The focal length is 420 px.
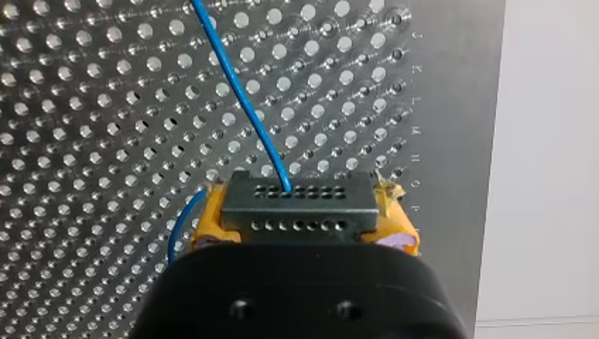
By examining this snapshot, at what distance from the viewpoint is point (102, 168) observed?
309 millimetres

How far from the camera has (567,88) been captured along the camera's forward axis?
0.409 m

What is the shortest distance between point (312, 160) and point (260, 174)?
0.136 feet

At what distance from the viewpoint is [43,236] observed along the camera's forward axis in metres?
0.340

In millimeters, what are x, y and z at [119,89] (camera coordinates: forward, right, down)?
(284, -121, -61)

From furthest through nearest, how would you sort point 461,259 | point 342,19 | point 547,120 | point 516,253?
point 516,253 → point 547,120 → point 461,259 → point 342,19

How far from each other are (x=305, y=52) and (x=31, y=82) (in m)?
0.183

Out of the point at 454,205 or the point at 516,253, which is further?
the point at 516,253

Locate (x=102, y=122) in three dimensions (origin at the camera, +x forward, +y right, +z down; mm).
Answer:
(293, -136, -41)

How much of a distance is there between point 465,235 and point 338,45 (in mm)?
183

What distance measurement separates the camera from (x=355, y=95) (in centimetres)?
30.0

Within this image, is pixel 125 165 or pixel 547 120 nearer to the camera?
pixel 125 165

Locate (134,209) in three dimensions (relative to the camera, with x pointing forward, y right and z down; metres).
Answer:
(0.323, -0.126, 0.022)

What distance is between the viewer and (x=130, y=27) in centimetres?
27.2

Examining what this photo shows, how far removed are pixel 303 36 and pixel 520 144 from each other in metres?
0.311

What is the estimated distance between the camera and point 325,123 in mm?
311

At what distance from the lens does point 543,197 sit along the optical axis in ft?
1.709

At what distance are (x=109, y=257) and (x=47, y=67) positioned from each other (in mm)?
153

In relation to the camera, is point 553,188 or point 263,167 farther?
point 553,188

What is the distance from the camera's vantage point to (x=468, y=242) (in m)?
0.348

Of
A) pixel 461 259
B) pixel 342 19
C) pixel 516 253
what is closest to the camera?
pixel 342 19

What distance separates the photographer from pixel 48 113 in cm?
29.1

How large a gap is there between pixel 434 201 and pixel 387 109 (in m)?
0.085
